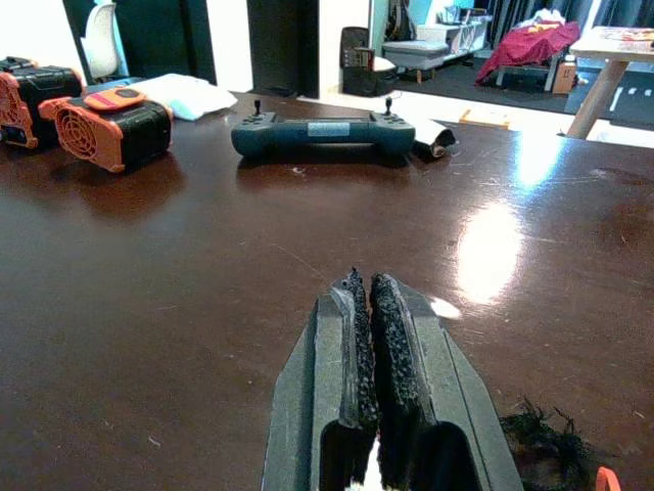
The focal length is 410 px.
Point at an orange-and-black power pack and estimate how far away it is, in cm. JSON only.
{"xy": [114, 128], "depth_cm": 39.8}
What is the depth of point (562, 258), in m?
0.30
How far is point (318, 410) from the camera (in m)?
0.07
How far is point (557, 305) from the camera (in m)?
0.26
